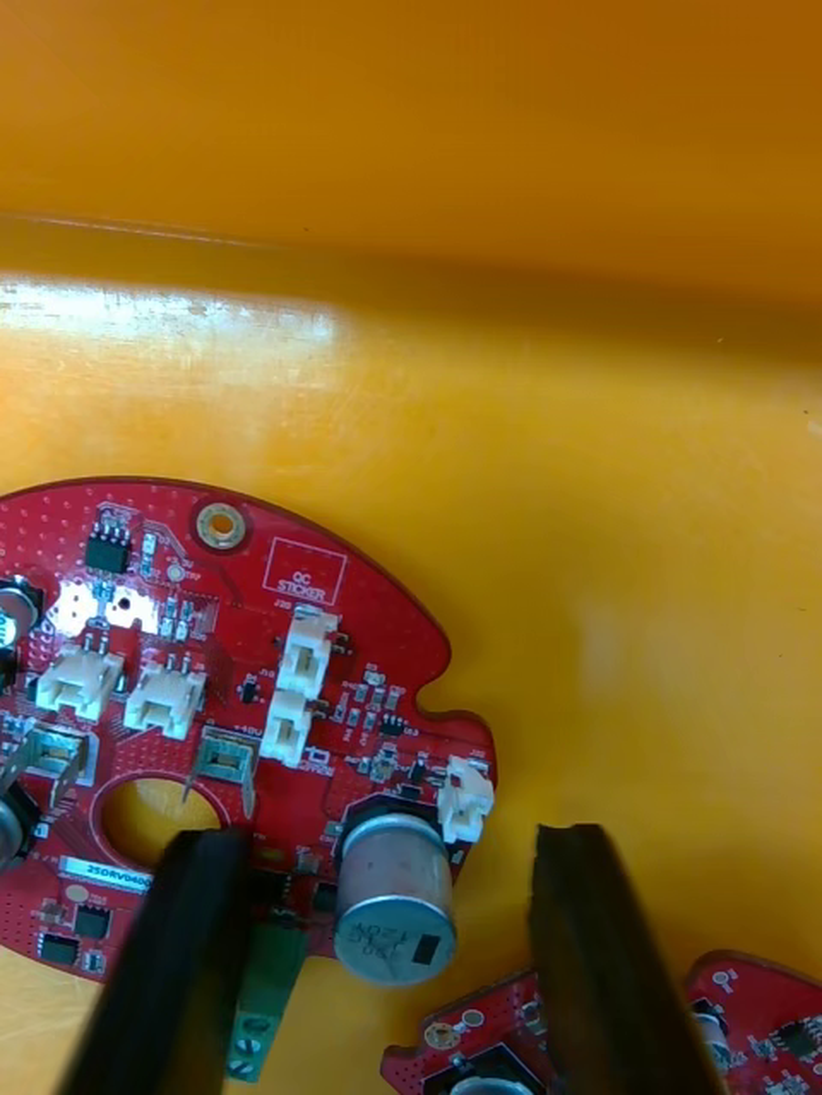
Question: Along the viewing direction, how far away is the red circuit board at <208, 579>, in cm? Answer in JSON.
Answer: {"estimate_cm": 8.8}

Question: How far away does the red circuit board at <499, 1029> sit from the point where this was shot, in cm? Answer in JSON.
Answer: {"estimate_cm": 11.0}

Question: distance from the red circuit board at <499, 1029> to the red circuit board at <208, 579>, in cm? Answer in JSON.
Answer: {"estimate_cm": 9.0}

